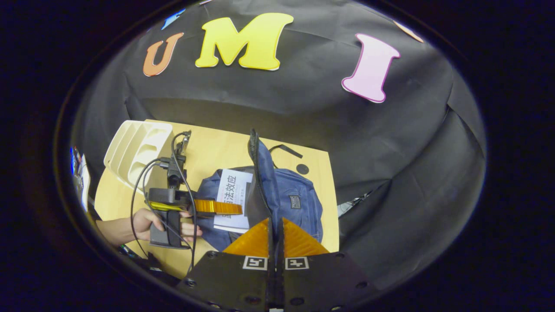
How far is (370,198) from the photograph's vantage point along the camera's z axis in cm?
75.9

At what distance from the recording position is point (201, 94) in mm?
480

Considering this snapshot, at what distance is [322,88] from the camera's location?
38.5 cm

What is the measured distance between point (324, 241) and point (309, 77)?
24.65 inches

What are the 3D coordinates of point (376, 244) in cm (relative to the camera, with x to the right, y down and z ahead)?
(55.9, 46.4, 52.3)

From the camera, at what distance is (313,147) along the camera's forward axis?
0.664 metres

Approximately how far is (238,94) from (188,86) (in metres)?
0.261

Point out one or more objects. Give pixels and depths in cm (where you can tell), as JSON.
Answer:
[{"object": "light wooden table", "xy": [217, 147], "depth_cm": 59.1}, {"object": "book", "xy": [232, 190]}, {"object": "white bookshelf", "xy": [138, 147]}]

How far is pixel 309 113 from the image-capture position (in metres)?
0.489

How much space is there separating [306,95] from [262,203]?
450mm

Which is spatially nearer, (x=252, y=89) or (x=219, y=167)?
(x=252, y=89)

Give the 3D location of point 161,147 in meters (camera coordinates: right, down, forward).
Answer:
(-0.326, -0.074, 0.316)

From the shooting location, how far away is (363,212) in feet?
2.621

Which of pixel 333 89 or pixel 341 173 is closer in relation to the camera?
pixel 333 89

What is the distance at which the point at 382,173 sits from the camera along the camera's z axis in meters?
0.596

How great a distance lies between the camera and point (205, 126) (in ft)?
2.143

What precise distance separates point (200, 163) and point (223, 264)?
1.774 ft

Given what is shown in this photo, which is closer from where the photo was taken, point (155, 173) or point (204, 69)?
point (155, 173)
